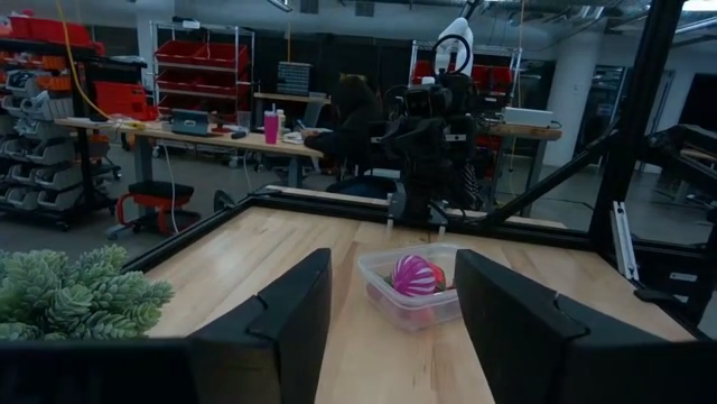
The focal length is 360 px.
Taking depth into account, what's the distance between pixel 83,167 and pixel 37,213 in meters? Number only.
0.44
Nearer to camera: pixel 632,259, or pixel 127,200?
pixel 632,259
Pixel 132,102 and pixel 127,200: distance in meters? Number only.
0.73
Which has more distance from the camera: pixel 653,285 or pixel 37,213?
pixel 37,213
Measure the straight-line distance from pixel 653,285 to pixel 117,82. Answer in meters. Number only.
3.32
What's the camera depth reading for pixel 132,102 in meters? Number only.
2.64
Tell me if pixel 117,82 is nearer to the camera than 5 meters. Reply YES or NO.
YES
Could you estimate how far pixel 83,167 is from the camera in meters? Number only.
2.78
